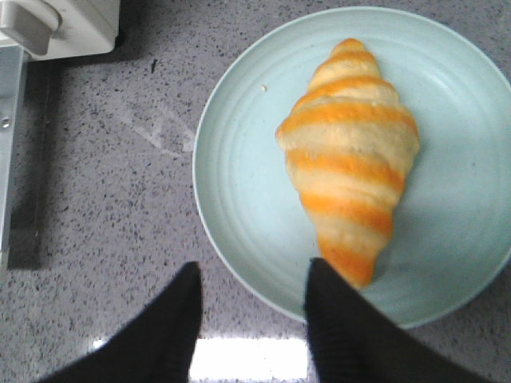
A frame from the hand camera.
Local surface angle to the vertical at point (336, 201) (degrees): 67
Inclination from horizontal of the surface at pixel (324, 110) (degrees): 20
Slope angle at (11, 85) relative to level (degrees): 2
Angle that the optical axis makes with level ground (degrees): 74
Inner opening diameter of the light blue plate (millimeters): 194
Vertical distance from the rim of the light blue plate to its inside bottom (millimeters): 24
